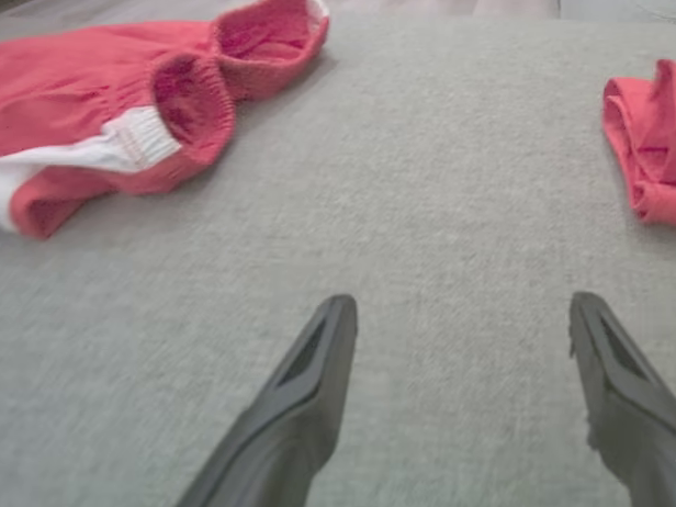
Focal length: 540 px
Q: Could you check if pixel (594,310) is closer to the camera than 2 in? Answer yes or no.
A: no
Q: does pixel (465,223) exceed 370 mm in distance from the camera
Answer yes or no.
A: no
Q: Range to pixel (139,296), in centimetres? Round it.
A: approximately 20 cm
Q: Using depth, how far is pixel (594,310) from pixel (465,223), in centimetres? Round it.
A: approximately 11 cm
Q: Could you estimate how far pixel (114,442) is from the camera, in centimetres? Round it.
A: approximately 17 cm
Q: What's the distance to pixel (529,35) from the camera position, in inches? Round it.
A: approximately 14 in
